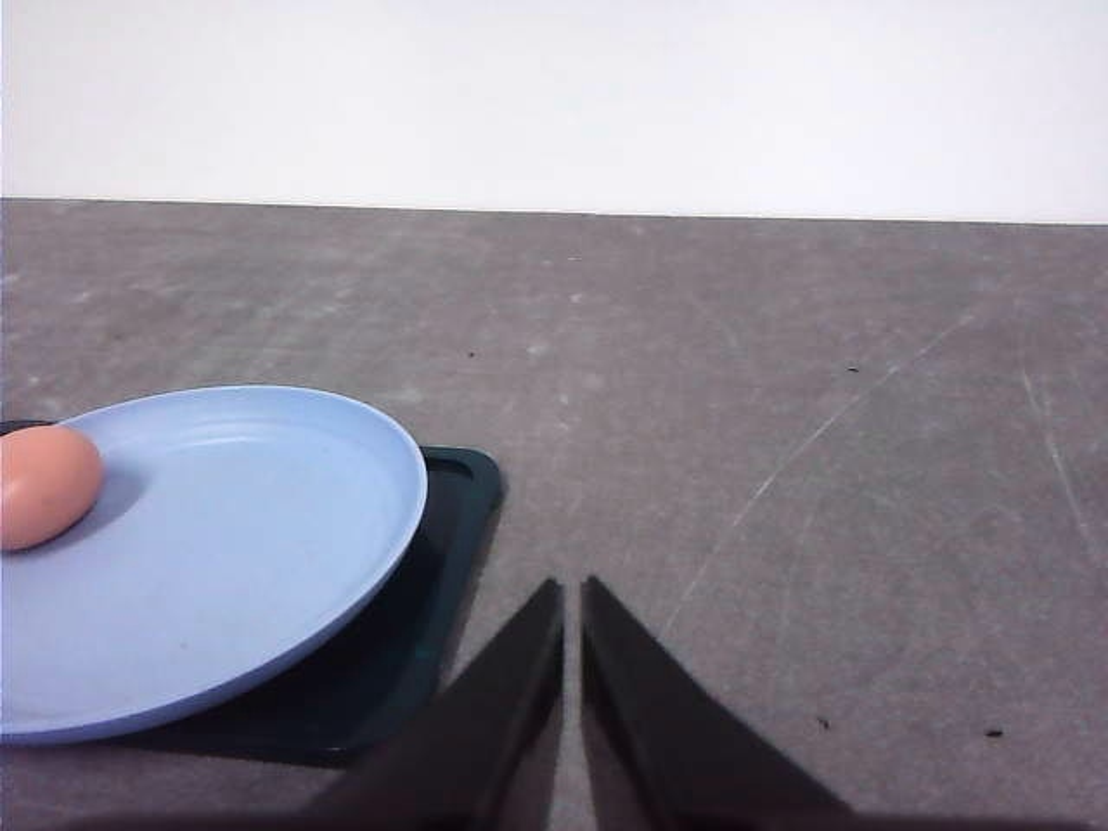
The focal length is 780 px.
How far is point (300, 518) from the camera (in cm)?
33.0
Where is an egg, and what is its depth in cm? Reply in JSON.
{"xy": [42, 487], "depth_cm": 30.2}
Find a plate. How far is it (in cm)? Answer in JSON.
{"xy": [258, 539], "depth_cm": 32.0}
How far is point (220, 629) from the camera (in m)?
0.280
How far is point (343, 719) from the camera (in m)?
0.251
